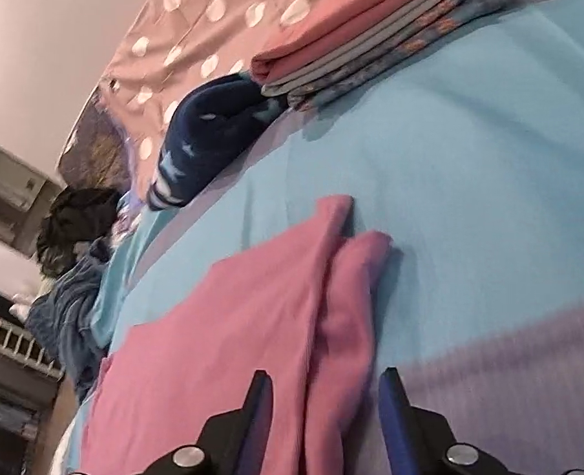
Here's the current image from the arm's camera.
From the camera, how far is the surface at <222, 461>? I need it in mm. Number only. 75
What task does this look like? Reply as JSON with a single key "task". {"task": "folding laundry"}
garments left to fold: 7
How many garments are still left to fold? 7 garments
If I'm looking through this camera, how far away is the bed at pixel <560, 151>? I need it in mm. Number only. 150
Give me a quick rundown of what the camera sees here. A pink piece of fabric lies on a blue and purple-grey striped surface that looks like a bed sheet, right by the dark gripper tips at the bottom edge. Behind it are a stack of folded fabric, a dark blue bundle with white stripes, and a pink fabric with white dots. More dark and denim-like fabric is piled on the left.
Give an estimate of the distance between the bed at pixel <560, 151> and the surface at <281, 307>. I need it in mm. Number only. 171
camera to the surface at <568, 278> longer than camera to the surface at <360, 260>? True or false? False
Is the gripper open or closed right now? It's open, with a gap between the two fingers.
